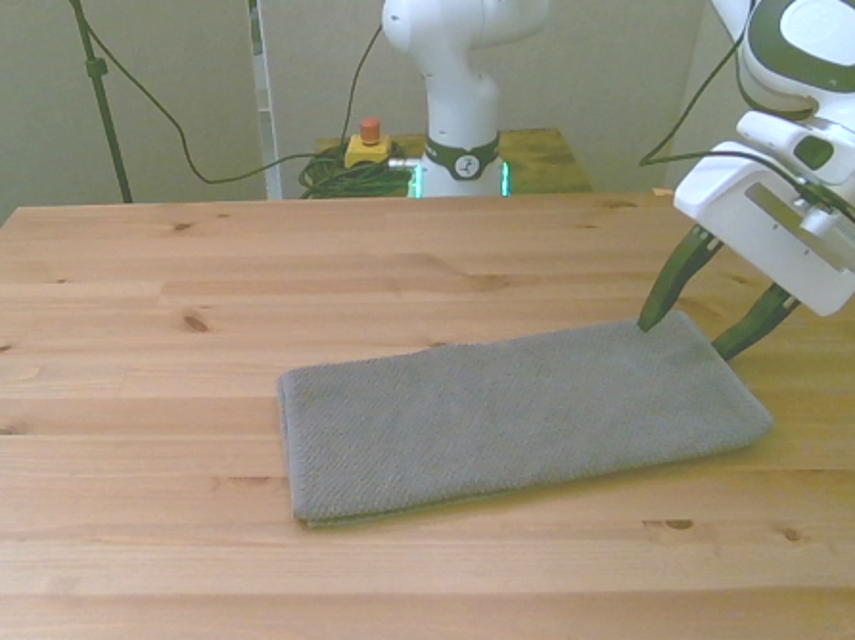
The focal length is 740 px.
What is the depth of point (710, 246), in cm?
62.3
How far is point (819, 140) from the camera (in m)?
0.574
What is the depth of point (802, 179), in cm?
58.9
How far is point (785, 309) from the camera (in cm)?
66.1
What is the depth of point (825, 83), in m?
0.590
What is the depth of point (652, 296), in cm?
65.6
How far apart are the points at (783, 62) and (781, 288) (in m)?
0.197
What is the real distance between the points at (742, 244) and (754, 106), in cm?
19.0
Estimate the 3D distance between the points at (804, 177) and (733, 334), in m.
0.160
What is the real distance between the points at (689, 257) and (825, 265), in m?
0.122
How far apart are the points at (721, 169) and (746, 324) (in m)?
0.164
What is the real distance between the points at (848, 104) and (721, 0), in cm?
19.6
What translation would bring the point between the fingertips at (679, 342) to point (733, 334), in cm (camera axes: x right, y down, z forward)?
5.1, -0.7, 0.4
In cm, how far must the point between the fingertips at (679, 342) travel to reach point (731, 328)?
5.3
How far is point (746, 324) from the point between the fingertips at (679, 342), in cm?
6.1
